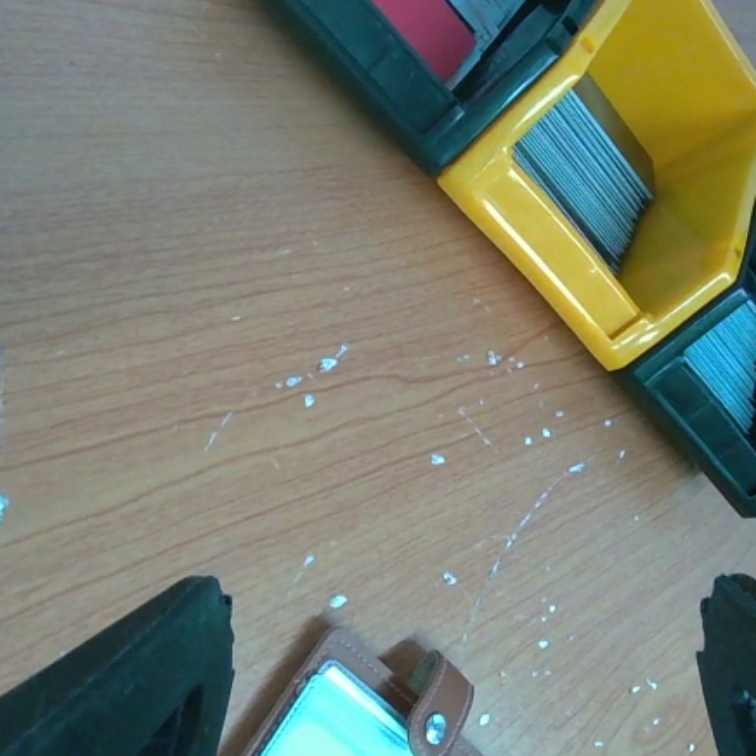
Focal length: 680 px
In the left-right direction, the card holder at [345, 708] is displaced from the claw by 4 cm left.
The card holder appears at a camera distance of 22 cm.
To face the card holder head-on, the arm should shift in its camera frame down.
